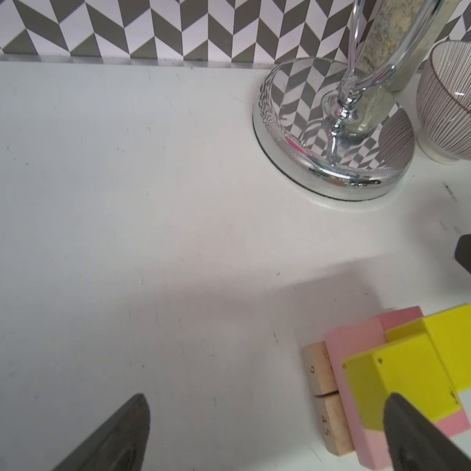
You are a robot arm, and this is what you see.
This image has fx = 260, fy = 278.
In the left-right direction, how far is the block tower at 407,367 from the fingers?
That's 2.3 inches to the right.

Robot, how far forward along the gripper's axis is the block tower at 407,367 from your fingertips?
About 0.6 inches, forward only.

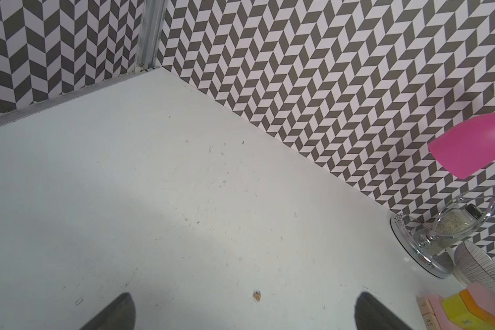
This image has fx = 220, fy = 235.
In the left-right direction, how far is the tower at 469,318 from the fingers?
That's 13.2 inches to the right.

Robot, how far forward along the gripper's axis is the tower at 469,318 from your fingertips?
About 5.5 inches, forward only.

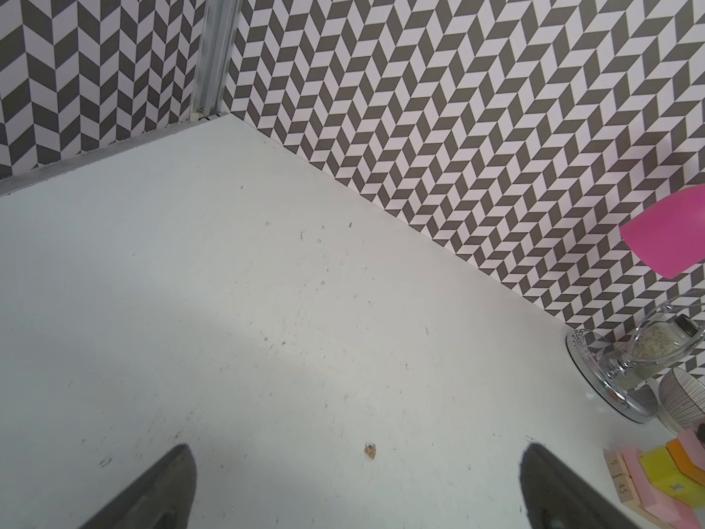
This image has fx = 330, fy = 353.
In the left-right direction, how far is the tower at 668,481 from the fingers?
That's 12.7 inches to the right.

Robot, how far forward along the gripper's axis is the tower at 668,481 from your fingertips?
About 5.7 inches, forward only.

